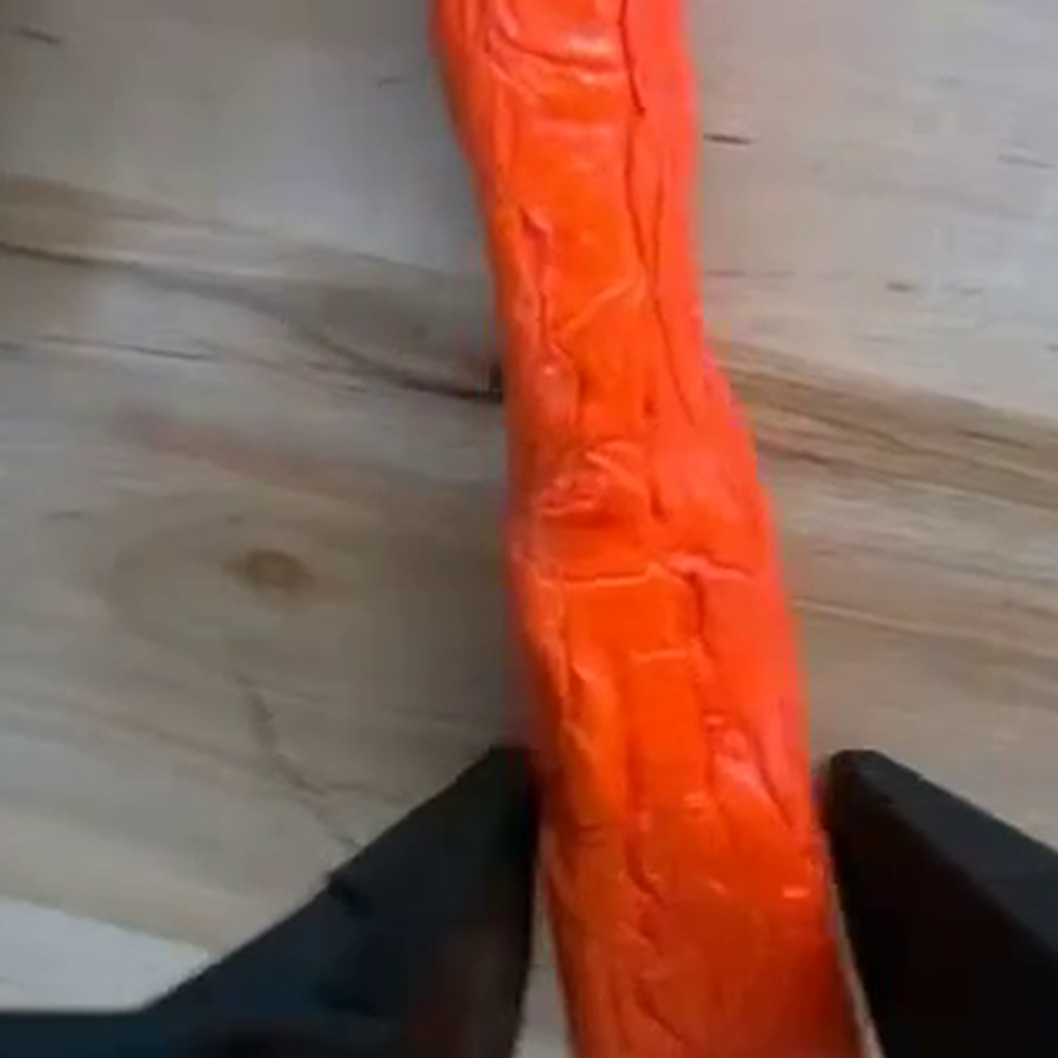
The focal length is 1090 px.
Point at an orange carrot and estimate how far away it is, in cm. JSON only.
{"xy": [614, 436], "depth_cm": 7.8}
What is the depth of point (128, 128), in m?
0.088
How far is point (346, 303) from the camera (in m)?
0.092
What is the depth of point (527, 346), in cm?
7.8
